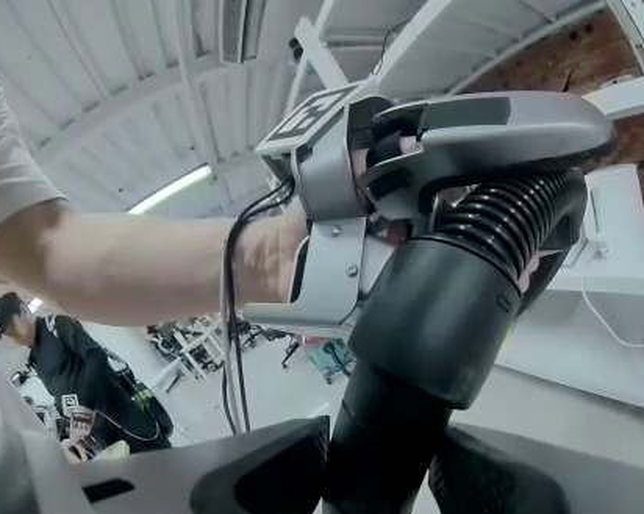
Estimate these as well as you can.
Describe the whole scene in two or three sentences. A bare arm reaches in from the left, its hand wearing a grey device with a black-and-white marker and gripping a grey and black handle with a ribbed hose. Dark gripper jaws sit on either side of a black tube at the bottom. Behind is a bright workshop with a white ceiling, some brick wall, and a person in dark clothes and a cap at the left.
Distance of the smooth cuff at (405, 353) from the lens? 2.8 inches
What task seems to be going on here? Handling a vacuum-like hose and handle
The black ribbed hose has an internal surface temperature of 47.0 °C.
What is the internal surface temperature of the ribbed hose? 47.0 °C
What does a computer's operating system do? It manages the computer's hardware and lets programs run on it.
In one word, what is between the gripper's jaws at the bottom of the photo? Tube
